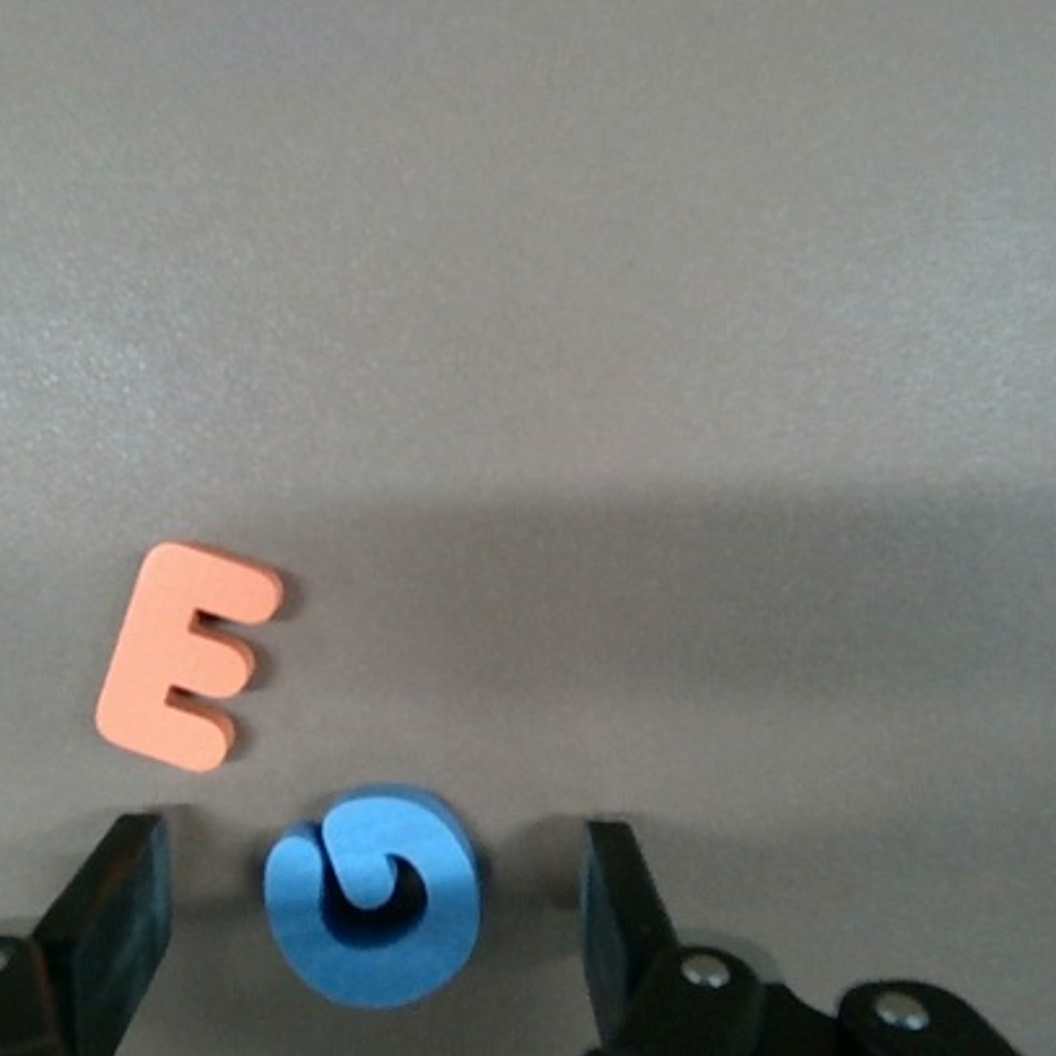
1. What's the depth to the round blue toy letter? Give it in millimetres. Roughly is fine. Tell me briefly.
149 mm.
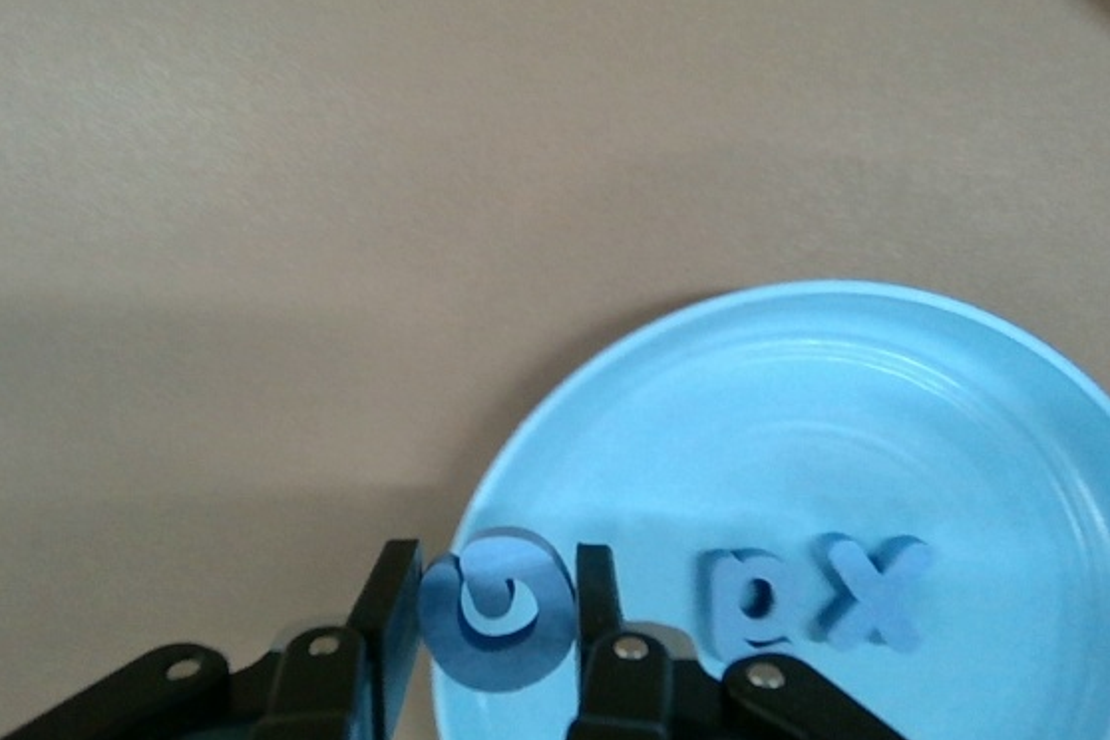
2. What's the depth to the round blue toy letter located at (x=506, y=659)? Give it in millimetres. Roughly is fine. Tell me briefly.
149 mm.
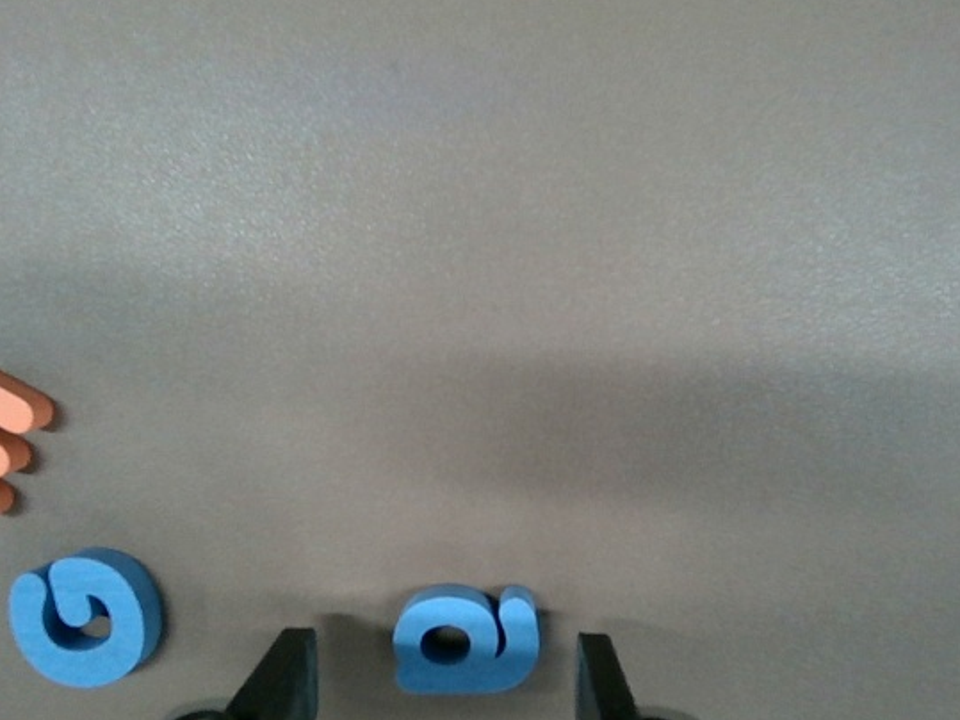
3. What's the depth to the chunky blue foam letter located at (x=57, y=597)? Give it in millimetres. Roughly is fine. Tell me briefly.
156 mm.
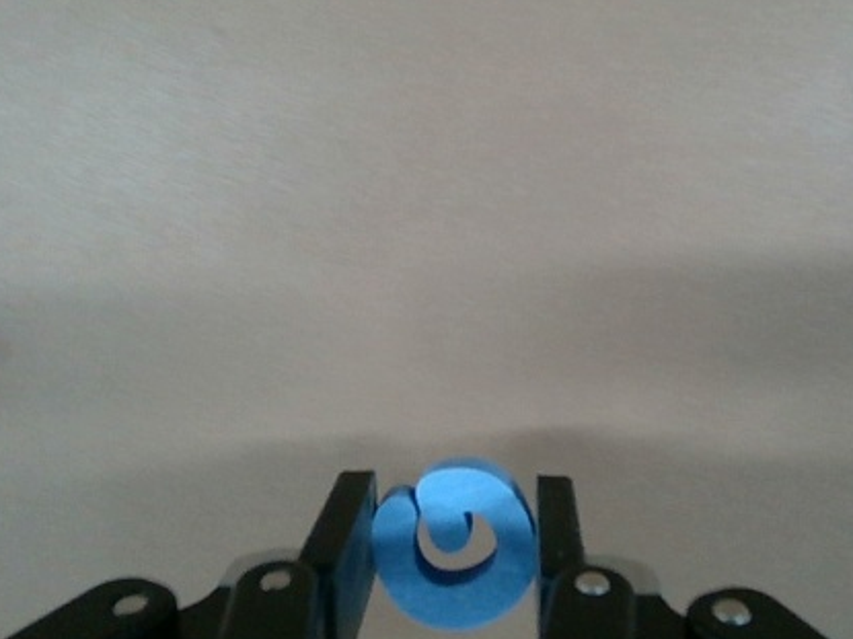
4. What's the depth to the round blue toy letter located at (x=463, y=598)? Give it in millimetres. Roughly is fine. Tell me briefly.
150 mm.
